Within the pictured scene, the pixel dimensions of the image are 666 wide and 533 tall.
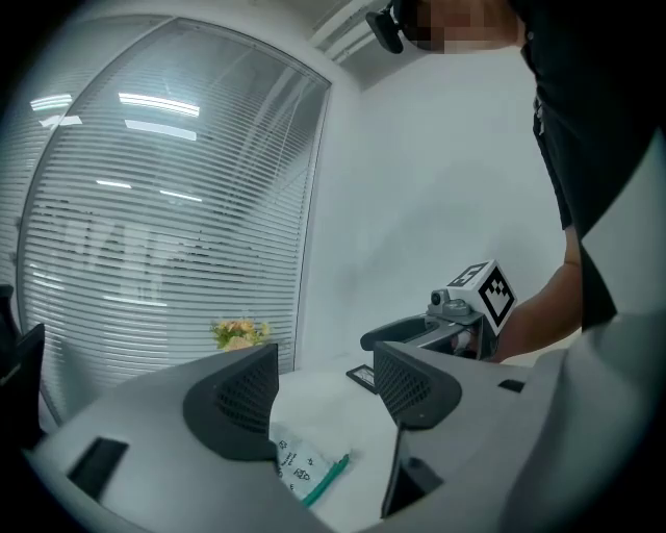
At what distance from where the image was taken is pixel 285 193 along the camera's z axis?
0.590 m

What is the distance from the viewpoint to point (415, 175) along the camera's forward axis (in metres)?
0.587

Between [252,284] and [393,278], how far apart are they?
1.839ft

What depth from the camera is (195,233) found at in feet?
1.263

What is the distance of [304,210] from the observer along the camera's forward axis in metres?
0.644

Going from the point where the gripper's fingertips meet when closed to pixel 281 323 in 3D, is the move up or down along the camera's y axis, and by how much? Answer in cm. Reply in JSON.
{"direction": "down", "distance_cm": 17.2}

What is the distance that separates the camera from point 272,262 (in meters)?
0.565

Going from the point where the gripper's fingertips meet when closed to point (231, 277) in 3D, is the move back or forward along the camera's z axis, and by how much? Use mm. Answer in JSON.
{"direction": "forward", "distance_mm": 356}

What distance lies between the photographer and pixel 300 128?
1.988 ft

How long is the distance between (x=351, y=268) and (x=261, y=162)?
2.034 feet

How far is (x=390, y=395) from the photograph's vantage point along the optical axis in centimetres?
6.8

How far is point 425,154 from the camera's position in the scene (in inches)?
21.65

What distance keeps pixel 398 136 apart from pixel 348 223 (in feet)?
1.816

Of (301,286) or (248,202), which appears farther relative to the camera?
(301,286)

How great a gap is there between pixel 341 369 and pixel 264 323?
16.79 inches

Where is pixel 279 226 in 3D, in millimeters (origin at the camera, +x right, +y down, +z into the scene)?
(-202, -157, 579)

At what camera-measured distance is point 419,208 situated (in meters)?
0.575

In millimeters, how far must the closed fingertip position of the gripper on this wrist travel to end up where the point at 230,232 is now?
516

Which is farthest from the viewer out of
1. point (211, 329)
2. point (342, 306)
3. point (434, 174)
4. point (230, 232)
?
point (342, 306)

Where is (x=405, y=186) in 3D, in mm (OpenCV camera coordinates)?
(331, -362, 624)

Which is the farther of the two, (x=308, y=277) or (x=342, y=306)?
(x=342, y=306)

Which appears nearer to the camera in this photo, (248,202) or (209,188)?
(209,188)

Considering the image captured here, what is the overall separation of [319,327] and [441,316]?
1.864 feet

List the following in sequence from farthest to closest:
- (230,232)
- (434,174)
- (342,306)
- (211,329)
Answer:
(342,306), (434,174), (230,232), (211,329)

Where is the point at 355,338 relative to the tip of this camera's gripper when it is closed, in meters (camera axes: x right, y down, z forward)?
(0.114, 0.320, 0.657)

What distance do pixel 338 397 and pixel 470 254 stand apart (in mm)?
661

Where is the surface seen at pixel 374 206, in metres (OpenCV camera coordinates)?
(0.212, -0.304, 0.745)
